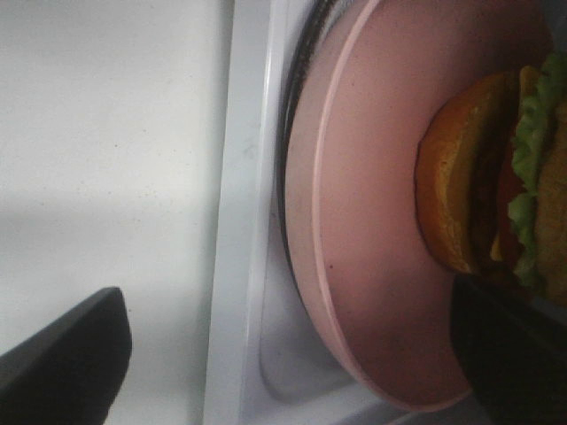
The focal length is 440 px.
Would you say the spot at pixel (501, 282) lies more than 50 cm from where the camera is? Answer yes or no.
No.

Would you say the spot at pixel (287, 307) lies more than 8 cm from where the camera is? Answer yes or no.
Yes.

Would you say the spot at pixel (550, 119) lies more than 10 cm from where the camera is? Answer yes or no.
Yes.

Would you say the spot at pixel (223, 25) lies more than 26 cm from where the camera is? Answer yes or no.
No.

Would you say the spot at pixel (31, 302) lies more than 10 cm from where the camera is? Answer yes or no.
Yes.

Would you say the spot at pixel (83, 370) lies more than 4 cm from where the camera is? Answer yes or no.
Yes.

